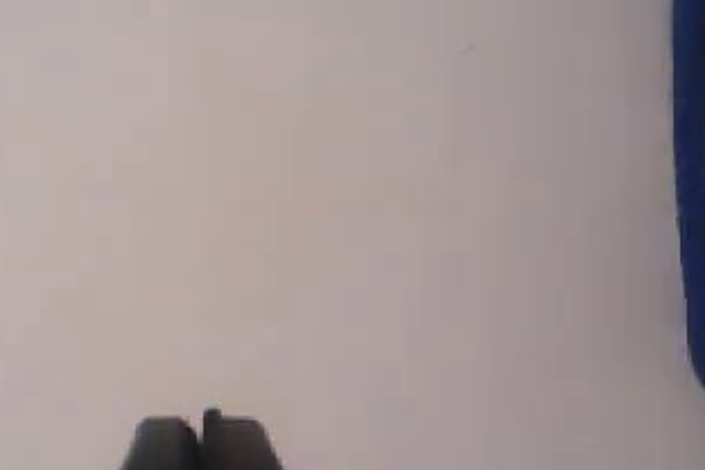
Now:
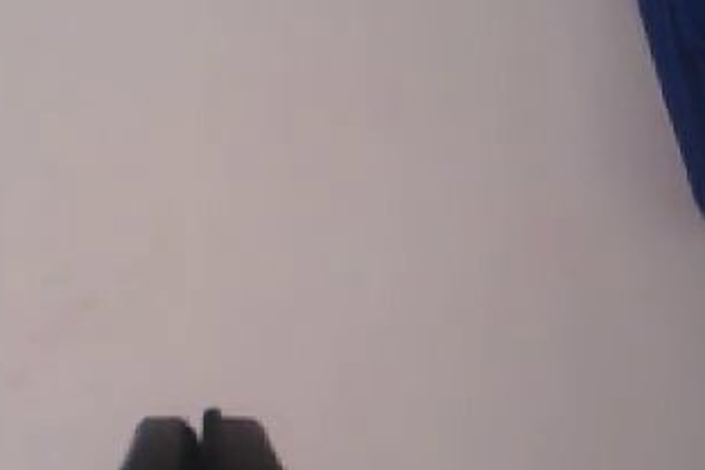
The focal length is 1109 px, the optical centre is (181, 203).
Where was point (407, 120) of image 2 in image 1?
[388, 239]
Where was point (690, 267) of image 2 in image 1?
[674, 431]
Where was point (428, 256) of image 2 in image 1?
[392, 402]
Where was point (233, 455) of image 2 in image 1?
on the gripper
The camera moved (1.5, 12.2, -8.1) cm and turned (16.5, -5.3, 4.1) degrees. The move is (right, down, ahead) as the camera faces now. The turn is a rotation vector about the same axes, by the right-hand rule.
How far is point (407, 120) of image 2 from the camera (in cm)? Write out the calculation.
Same point in image 1: (388, 239)
Lens distortion: small
With the camera's turn undone = (388, 239) rotated by (-16.5, 5.3, -4.1) degrees = (525, 555)
Shift in y = 555 - 120 = 435 px
Pixels from centre = 555 - 203 = 352 px
Depth = (focal length × move down - pixels from centre × move ahead) / shift = (1109 × 12.2 - 352 × (-8.1)) / 435 = (13529.8 - (-2851.2)) / 435 = 16381 / 435 = 37.7 cm
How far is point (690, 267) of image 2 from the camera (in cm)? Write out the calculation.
Same point in image 1: (674, 431)
Lens distortion: small
With the camera's turn undone = (674, 431) rotated by (-16.5, 5.3, -4.1) degrees = (896, 770)
Shift in y = 770 - 267 = 503 px
Pixels from centre = 770 - 203 = 567 px
Depth = (focal length × move down - pixels from centre × move ahead) / shift = (1109 × 12.2 - 567 × (-8.1)) / 503 = (13529.8 - (-4592.7)) / 503 = 18122.5 / 503 = 36.0 cm
